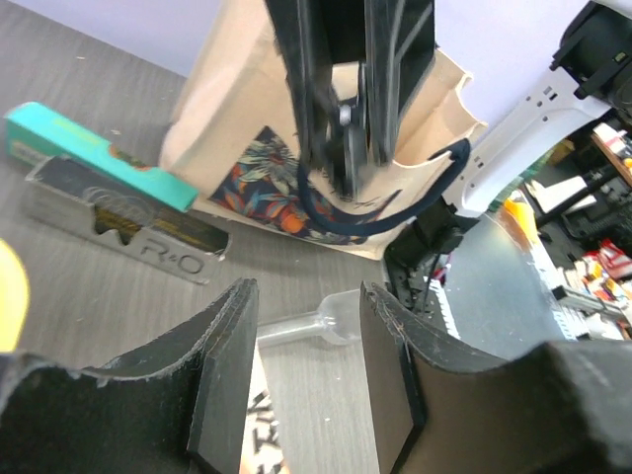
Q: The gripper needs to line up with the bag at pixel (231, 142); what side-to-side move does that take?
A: left by 8.5 cm
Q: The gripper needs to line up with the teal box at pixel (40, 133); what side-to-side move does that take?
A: left by 26.1 cm
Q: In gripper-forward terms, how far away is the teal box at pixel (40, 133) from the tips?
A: 23.6 cm
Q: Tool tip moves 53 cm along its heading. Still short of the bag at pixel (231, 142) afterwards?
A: no
